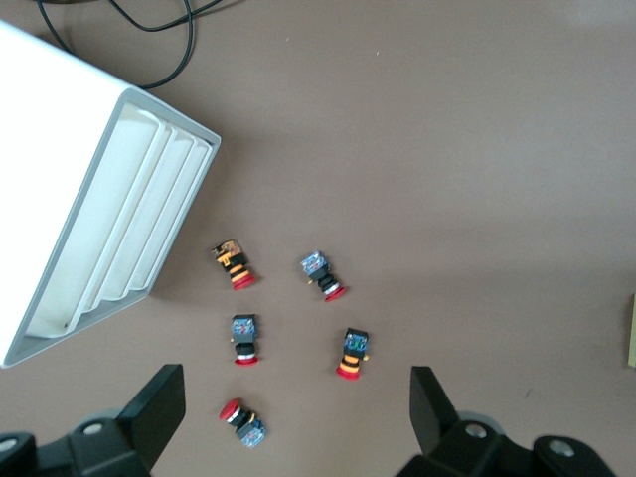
Operator: Find any red push buttons. Give the pixel, then the depth in centimetres.
Robot: (231, 409), 62.5 cm
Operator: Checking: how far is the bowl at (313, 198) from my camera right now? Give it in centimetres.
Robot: I can't spot any bowl.
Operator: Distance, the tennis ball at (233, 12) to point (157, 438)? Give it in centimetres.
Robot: This image doesn't seem to have a tennis ball in it.
